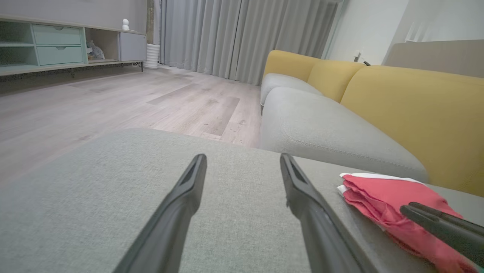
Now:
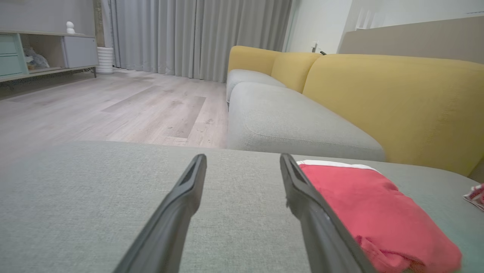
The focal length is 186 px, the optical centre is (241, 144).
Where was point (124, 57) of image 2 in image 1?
[168, 55]
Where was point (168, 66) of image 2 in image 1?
[207, 66]
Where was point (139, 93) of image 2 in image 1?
[179, 89]
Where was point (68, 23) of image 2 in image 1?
[124, 20]
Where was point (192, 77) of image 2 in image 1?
[228, 78]
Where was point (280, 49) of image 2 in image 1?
[319, 56]
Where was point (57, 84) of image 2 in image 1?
[110, 75]
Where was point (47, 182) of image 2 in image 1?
[125, 160]
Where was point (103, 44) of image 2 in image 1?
[152, 41]
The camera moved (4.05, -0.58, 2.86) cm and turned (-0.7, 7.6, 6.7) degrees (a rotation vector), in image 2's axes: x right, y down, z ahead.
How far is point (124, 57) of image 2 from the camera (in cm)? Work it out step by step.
In image 1: (168, 55)
Lens distortion: small
With the camera's turn undone = (168, 55) rotated by (0.7, -7.6, -6.7) degrees = (126, 57)
Disparity in x = 126 − 124 = 2 px, too small to triangulate
Depth ≈ 311.6 cm
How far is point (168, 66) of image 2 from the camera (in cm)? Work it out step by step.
In image 1: (207, 66)
Lens distortion: small
With the camera's turn undone = (207, 66) rotated by (0.7, -7.6, -6.7) degrees = (171, 67)
Disparity in x = 171 − 168 = 3 px, too small to triangulate
Depth ≈ 324.8 cm
